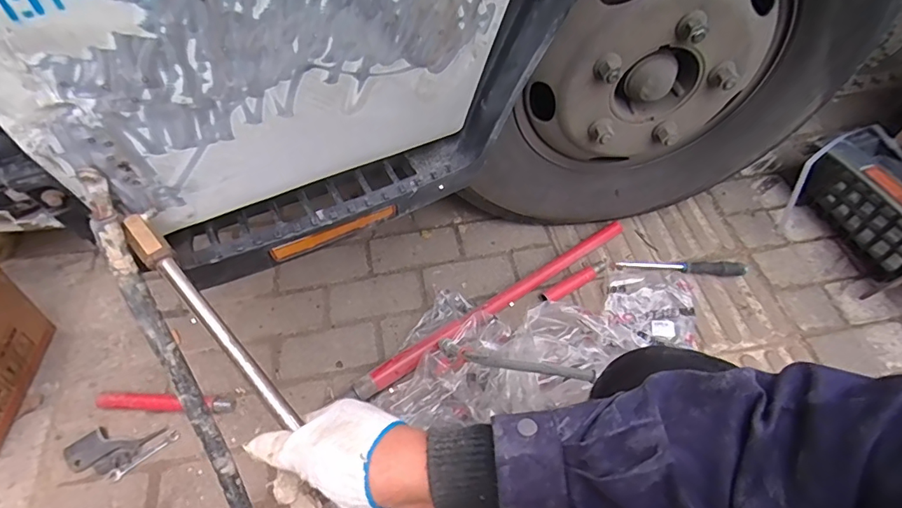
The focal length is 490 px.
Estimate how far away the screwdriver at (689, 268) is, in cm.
99.6
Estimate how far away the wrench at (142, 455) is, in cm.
84.6
